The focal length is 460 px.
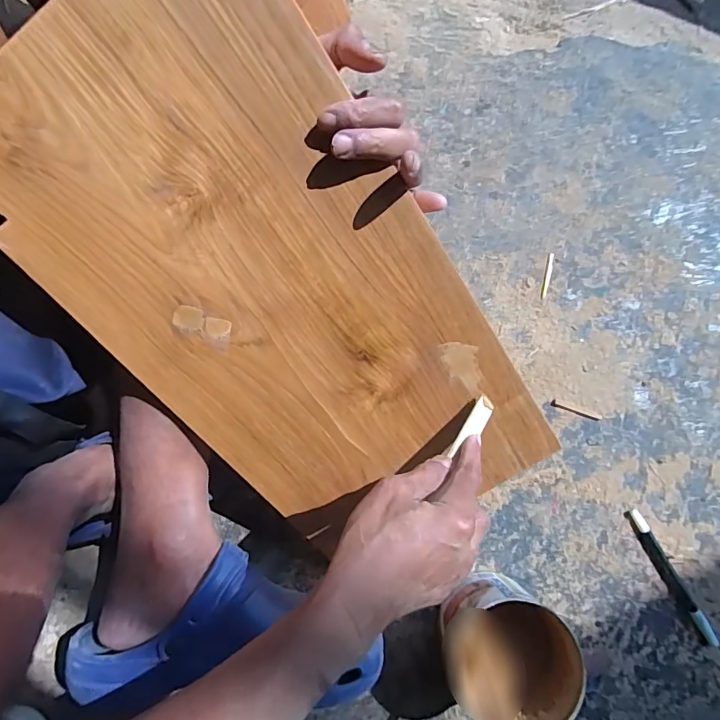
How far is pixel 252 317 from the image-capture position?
0.359 m

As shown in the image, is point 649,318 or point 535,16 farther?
point 535,16

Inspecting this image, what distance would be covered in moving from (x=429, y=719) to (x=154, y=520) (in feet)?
1.106

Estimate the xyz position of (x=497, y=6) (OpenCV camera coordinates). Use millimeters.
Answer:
(207, -533, 696)

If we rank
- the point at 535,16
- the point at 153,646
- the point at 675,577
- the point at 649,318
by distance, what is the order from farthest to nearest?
the point at 535,16 > the point at 649,318 > the point at 675,577 > the point at 153,646

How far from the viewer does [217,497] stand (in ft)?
1.660

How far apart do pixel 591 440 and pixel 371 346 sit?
0.304 meters

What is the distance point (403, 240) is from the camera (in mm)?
343

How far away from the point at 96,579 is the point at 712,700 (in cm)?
64.0

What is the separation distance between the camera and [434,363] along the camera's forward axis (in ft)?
1.276

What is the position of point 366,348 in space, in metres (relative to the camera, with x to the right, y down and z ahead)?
(0.006, -0.009, 0.378)

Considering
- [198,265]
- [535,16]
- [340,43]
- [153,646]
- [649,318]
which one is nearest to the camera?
[340,43]

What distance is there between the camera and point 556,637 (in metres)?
0.394

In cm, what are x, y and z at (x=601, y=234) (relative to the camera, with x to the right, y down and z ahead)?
(29.7, -15.4, 56.7)

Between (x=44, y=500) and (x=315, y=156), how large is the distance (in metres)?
0.335

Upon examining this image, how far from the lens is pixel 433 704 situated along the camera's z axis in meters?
0.461

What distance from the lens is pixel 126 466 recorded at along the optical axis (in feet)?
1.353

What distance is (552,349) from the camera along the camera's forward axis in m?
0.541

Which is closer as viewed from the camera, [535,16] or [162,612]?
[162,612]

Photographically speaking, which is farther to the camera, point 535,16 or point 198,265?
point 535,16

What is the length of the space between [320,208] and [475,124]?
384 mm

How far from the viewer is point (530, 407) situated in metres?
0.415

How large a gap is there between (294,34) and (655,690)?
652mm
